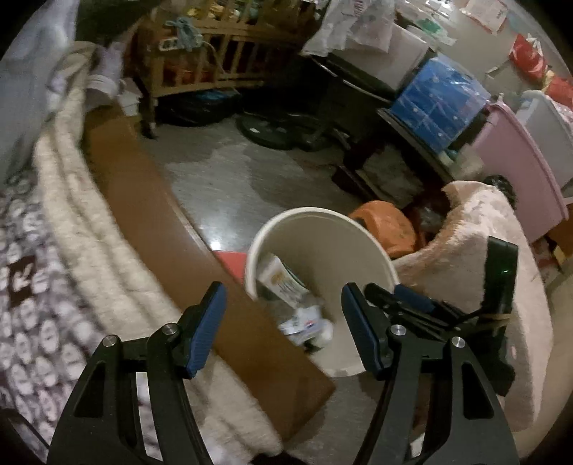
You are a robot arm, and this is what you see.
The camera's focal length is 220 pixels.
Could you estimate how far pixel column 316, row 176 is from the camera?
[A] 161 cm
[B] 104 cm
B
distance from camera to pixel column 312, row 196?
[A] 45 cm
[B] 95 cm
B
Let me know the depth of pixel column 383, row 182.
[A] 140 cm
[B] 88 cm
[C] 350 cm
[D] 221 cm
B
